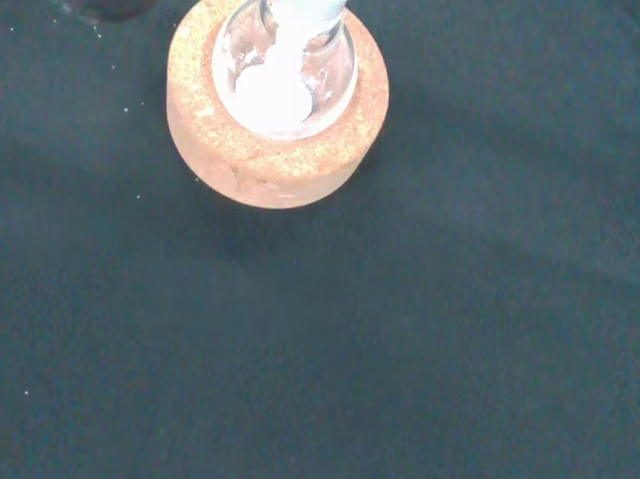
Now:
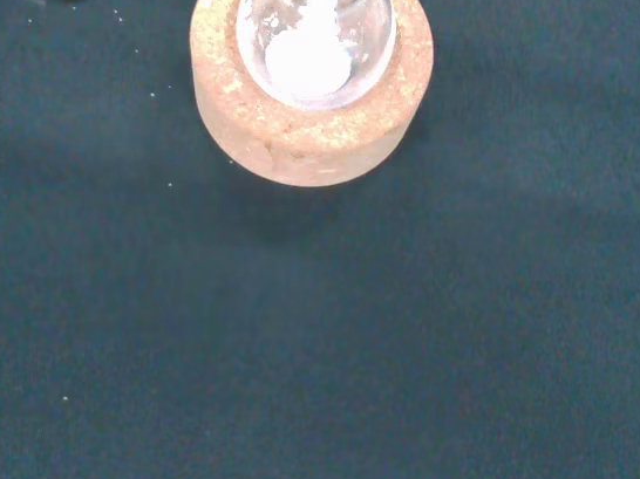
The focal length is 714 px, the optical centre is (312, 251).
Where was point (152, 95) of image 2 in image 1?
[126, 110]
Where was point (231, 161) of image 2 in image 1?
[197, 178]
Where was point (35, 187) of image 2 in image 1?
[8, 191]
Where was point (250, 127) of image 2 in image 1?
[219, 151]
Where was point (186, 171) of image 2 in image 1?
[155, 185]
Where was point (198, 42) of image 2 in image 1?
[175, 68]
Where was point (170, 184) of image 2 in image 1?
[138, 196]
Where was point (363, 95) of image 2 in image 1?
[324, 130]
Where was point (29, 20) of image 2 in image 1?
[11, 28]
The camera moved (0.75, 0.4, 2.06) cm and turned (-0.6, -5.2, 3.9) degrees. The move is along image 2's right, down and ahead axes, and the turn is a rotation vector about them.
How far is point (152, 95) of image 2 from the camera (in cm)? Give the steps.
In image 1: (126, 110)
Lens distortion: small
With the camera's turn undone = (126, 110) rotated by (0.6, 5.2, -3.9) degrees = (184, 116)
Parallax in x = 184 − 152 = 32 px
Pixels from centre = 184 − 312 = -128 px
Depth = (focal length × move right − pixels from centre × move ahead) / parallax = (714 × 0.75 − (-128) × 2.06) / 32 = (535.5 − (-263.68)) / 32 = 799.18 / 32 = 25.0 cm
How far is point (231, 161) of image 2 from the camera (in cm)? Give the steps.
In image 1: (197, 178)
Lens distortion: small
With the camera's turn undone = (197, 178) rotated by (0.6, 5.2, -3.9) degrees = (258, 177)
Parallax in x = 258 − 231 = 27 px
Pixels from centre = 258 − 312 = -54 px
Depth = (focal length × move right − pixels from centre × move ahead) / parallax = (714 × 0.75 − (-54) × 2.06) / 27 = (535.5 − (-111.24)) / 27 = 646.74 / 27 = 24.0 cm
